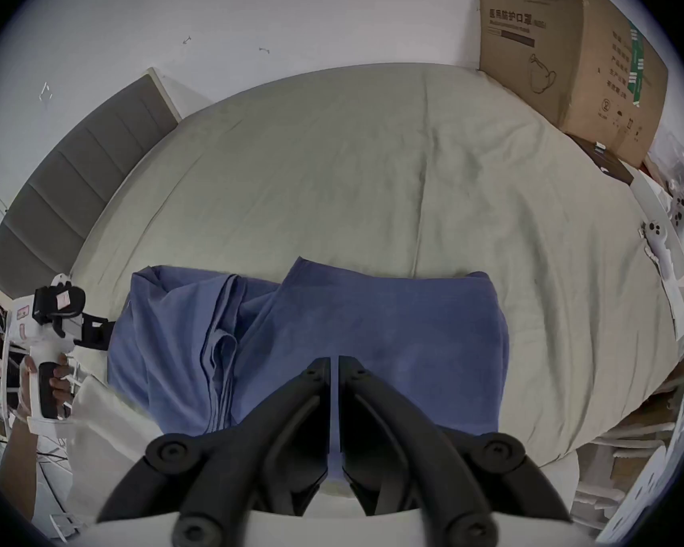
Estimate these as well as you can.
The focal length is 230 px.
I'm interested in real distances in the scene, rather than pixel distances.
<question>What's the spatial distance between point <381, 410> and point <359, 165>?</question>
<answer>roughly 11.9 in</answer>
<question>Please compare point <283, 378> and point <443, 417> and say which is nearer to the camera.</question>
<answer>point <443, 417></answer>
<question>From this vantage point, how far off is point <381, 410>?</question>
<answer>roughly 2.6 in</answer>
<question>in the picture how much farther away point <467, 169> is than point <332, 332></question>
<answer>roughly 3.2 in</answer>
